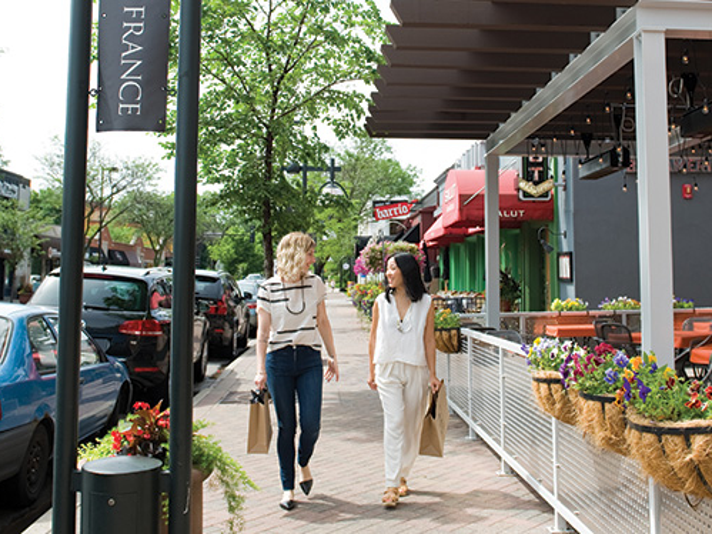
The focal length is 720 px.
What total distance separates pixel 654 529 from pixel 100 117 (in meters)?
2.98

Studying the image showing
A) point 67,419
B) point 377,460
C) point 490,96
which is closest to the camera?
point 67,419

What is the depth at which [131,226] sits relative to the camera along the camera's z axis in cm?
6530

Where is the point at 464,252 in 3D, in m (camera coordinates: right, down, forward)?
(4.48, -0.62, 29.39)

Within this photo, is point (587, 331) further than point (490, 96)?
Yes

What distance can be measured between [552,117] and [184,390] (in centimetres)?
728

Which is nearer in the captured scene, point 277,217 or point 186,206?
point 186,206

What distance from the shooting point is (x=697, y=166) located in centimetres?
1732

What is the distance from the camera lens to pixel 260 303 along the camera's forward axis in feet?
16.6

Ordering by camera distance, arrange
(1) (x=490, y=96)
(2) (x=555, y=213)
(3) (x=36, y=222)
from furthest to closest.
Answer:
(3) (x=36, y=222)
(2) (x=555, y=213)
(1) (x=490, y=96)

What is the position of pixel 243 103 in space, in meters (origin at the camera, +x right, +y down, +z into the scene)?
(-1.71, -2.48, 10.95)

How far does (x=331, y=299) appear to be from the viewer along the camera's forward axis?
53240mm

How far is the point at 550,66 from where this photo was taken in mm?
7409

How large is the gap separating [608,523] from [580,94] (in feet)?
16.7

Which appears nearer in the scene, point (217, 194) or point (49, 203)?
point (217, 194)

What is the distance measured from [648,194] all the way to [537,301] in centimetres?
1486

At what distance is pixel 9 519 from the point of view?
5.05m

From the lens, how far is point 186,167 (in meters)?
3.05

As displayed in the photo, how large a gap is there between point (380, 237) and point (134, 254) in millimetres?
52757

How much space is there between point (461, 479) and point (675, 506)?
2730 millimetres

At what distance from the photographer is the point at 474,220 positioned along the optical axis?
15.3 metres

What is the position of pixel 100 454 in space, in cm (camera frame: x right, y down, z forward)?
(-123, 90, 350)

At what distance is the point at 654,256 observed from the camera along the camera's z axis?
17.8 feet
